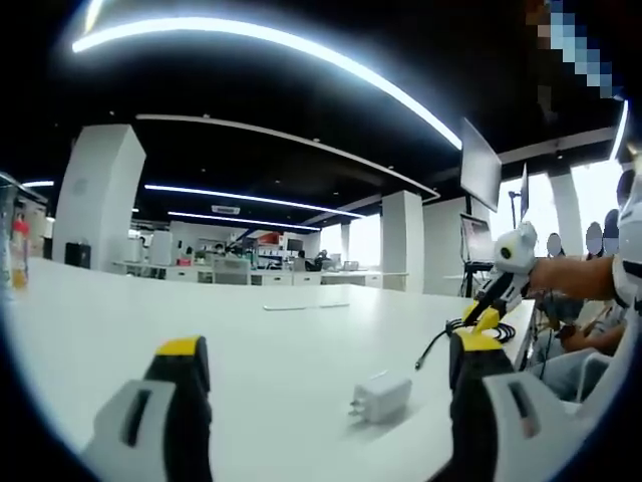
Euclidean distance the white table at pixel 251,341 to the white charger adapter at pixel 381,399 - 1 ft
which farther the stand at pixel 482,176 vs the white table at pixel 251,341 - the stand
deeper of the white charger adapter at pixel 381,399 and the spot at 374,162 - the spot at 374,162
measured depth of the spot at 351,84 - 7 ft
